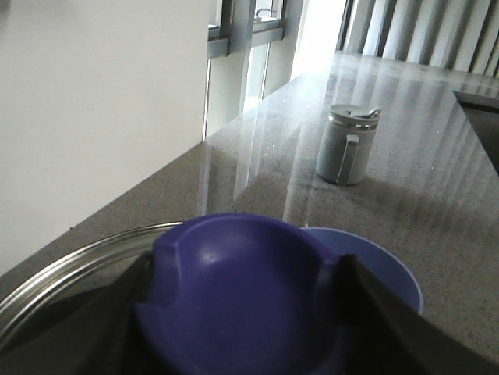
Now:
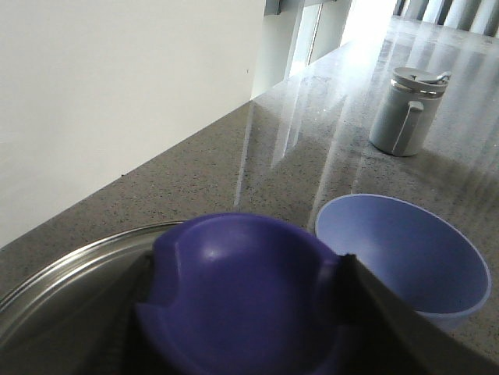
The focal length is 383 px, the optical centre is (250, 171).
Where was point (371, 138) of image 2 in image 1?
[317, 170]
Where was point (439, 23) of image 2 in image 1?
[378, 55]
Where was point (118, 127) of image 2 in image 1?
[63, 181]
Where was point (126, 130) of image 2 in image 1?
[72, 183]
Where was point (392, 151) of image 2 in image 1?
[337, 181]
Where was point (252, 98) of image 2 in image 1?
[203, 139]
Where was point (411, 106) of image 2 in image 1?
[348, 140]
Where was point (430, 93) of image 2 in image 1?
[365, 127]
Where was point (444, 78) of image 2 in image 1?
[376, 112]
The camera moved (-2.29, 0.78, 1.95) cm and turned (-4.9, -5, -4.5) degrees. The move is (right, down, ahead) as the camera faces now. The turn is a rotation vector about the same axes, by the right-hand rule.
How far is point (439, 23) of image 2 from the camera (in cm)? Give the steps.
Match in image 1: (378, 55)
Lens distortion: small
Without the rotation = (378, 55) rotated by (4.9, 5, 4.5) degrees = (432, 26)
Parallax in x = 432 − 439 = -7 px, too small to triangulate
Depth by eye ≈ 209.6 cm
